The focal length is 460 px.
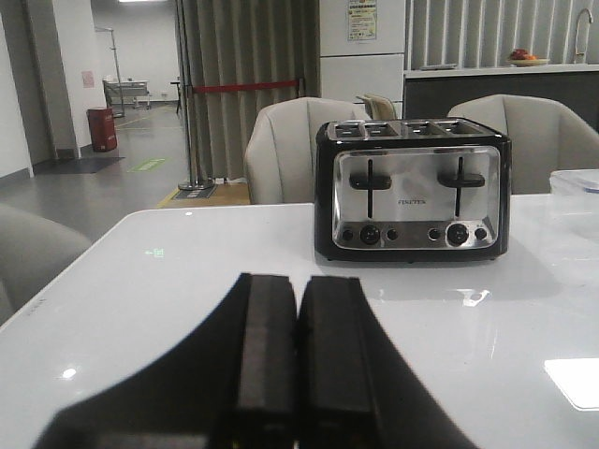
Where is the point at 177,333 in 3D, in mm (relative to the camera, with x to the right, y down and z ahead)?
(-134, 141, 502)

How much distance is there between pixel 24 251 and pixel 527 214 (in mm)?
843

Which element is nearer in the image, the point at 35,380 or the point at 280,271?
the point at 35,380

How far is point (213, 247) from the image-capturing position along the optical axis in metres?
0.739

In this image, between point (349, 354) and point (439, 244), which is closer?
point (349, 354)

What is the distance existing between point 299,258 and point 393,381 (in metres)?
0.609

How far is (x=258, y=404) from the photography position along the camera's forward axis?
7.3cm

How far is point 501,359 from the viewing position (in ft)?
1.430

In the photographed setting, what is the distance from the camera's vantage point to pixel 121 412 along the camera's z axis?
6.2cm

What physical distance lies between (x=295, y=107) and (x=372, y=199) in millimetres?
1036

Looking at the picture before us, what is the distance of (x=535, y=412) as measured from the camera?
370mm

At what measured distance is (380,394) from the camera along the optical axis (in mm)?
74

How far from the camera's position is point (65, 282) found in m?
0.636

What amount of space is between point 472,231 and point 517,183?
0.915 m

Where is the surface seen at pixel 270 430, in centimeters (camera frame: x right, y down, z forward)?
(-0.5, 3.5, 7.1)

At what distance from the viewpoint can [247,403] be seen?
0.073m

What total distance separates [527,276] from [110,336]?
514 millimetres

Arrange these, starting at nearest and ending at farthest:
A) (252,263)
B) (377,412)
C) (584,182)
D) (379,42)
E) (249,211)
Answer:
1. (377,412)
2. (252,263)
3. (584,182)
4. (249,211)
5. (379,42)

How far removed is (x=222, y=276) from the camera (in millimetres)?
635

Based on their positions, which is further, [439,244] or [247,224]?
[247,224]

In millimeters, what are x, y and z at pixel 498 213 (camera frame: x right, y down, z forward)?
(261, 13, 609)

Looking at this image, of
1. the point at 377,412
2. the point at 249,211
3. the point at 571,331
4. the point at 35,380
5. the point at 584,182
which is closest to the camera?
the point at 377,412

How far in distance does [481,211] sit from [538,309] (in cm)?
14.6
